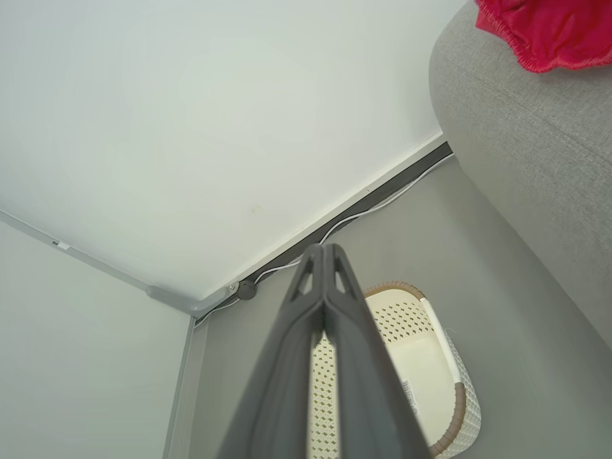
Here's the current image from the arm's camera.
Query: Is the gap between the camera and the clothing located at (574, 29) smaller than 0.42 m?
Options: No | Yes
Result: Yes
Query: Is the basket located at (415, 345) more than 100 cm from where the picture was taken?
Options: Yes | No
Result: No
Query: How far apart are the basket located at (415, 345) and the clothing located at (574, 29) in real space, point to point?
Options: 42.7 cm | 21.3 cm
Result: 42.7 cm
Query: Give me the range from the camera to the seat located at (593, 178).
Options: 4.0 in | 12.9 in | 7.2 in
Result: 7.2 in
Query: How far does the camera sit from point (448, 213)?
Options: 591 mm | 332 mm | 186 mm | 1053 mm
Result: 591 mm
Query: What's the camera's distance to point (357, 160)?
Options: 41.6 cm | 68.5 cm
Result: 68.5 cm
